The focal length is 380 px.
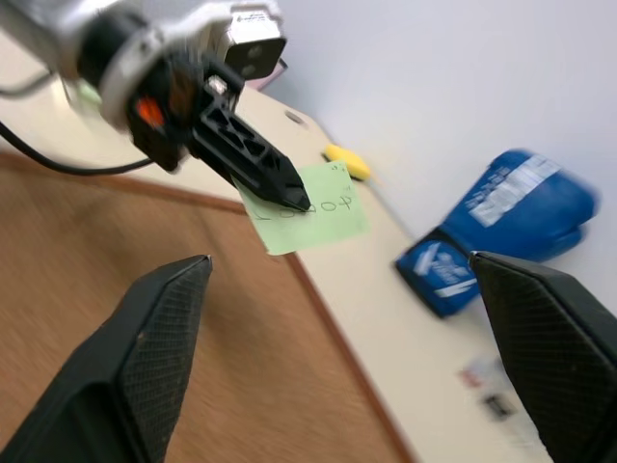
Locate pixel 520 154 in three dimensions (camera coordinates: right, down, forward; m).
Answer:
(0.320, -0.114, 0.558)

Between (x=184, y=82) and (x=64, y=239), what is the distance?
13.5cm

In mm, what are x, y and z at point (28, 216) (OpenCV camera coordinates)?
(-172, -9, 235)

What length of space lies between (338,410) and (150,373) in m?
0.244

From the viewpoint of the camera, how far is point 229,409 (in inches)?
8.79

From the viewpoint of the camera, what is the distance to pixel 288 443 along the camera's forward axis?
231 millimetres

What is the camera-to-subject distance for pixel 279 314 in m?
0.318

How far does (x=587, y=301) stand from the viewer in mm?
69

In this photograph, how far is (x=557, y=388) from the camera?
2.69 inches

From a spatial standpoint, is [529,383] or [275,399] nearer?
[529,383]

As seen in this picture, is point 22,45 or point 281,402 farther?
point 281,402

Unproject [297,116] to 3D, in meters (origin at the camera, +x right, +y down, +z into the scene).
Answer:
(-0.015, -0.267, 0.881)

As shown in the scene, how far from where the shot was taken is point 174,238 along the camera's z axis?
12.00 inches

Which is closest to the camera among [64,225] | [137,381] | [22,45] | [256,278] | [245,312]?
[137,381]

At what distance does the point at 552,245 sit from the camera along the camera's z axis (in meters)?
0.533

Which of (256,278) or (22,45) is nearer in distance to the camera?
(22,45)

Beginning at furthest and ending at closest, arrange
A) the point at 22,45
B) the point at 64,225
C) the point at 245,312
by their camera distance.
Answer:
the point at 245,312 > the point at 64,225 > the point at 22,45

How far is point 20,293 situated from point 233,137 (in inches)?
5.48

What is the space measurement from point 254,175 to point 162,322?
0.476 ft

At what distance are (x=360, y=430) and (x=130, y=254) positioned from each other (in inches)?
8.19

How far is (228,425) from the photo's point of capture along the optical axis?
0.704ft

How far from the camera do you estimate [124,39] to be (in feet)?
0.603

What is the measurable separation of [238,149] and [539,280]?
158 millimetres
